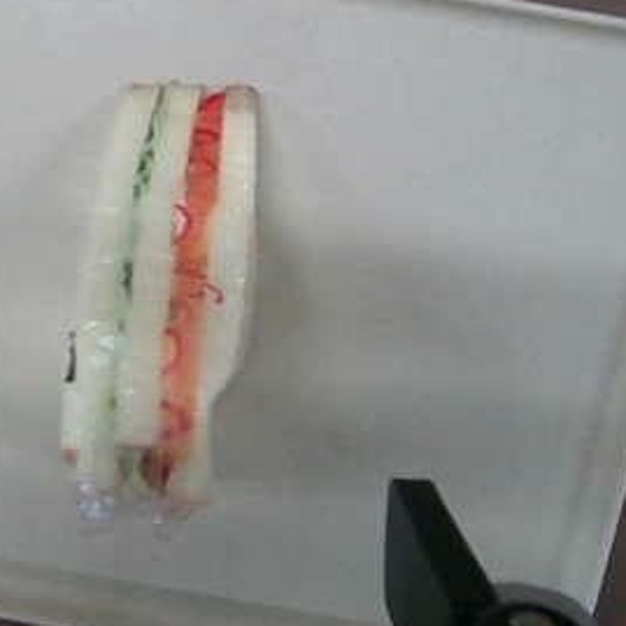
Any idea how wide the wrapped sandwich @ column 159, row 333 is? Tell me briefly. About 5.3cm.
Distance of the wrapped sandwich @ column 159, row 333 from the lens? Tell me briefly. Close to 28.2cm.
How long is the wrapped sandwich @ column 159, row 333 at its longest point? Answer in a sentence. I'd put the wrapped sandwich @ column 159, row 333 at 14.4cm.
